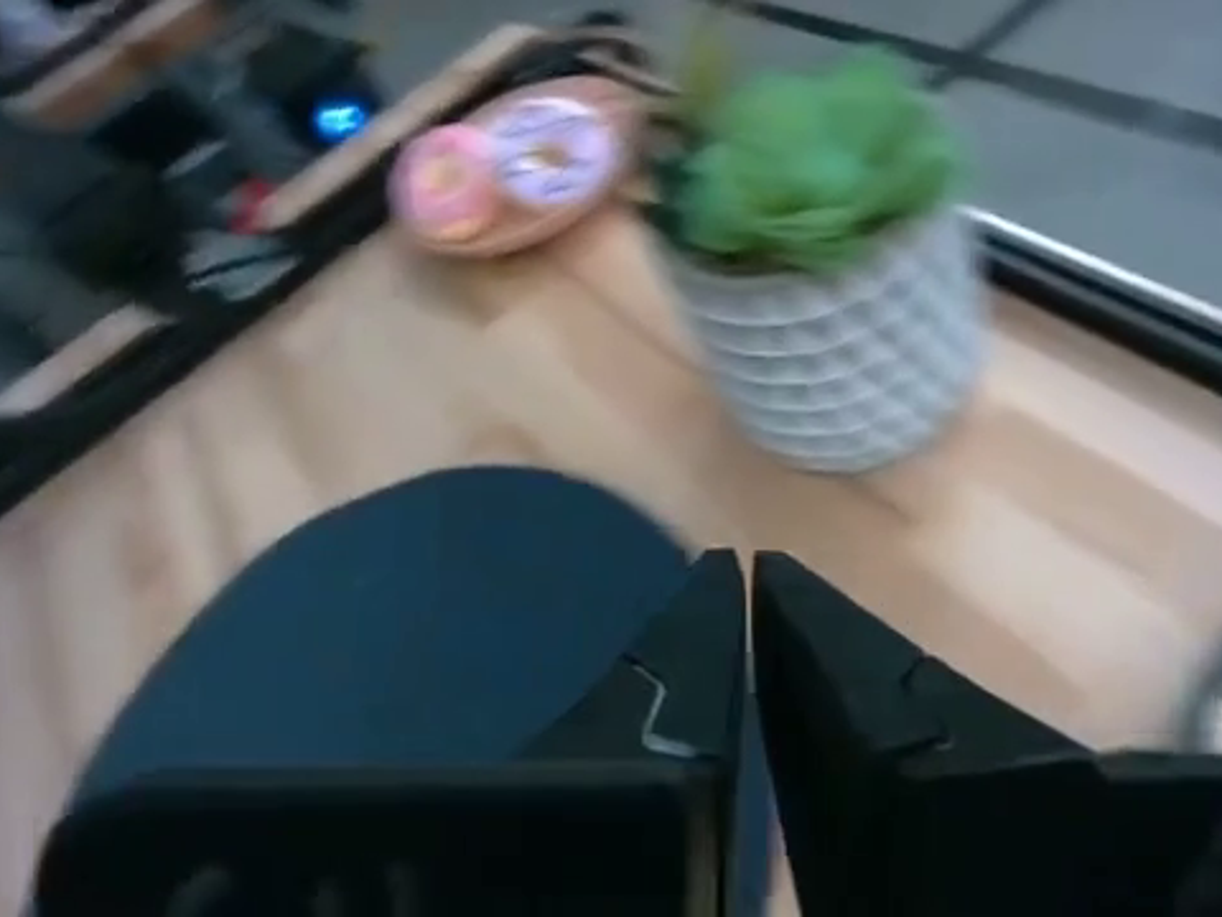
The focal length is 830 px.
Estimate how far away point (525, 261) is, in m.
0.59
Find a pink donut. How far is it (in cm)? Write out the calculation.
Location: (444, 192)
Endpoints: (444, 126), (444, 240)
Size in pixels = 240 - 126 = 114 px
Real size ~ 8.6 cm
Distance = focal length * real size / size in pixels = 830 * 8.6 / 114 = 62.6 cm
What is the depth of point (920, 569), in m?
0.35
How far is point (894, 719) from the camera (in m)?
0.06
